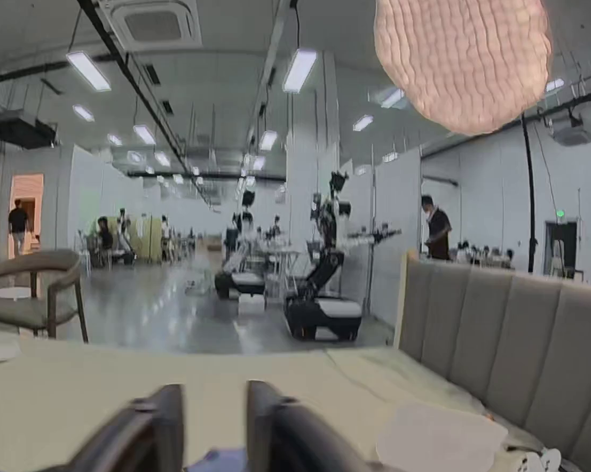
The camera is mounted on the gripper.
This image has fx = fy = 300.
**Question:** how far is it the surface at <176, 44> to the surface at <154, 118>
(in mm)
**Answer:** Close to 3587 mm.

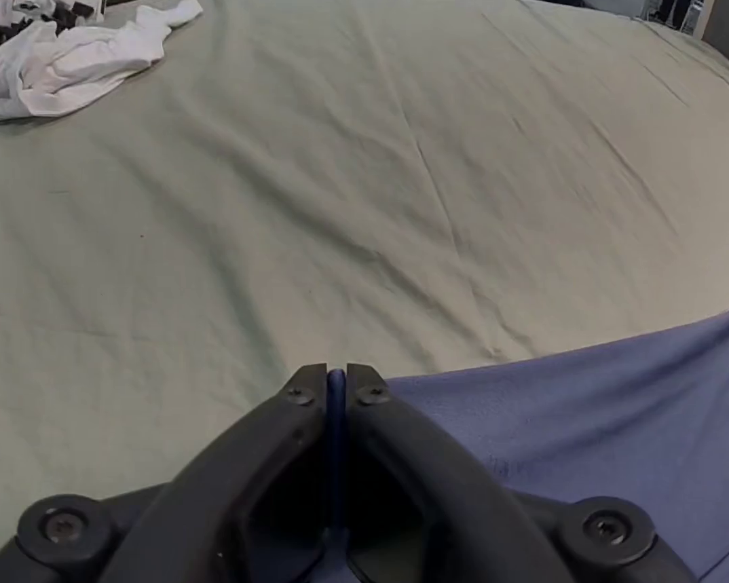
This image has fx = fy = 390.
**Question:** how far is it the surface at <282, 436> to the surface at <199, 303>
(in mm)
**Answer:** Close to 150 mm.

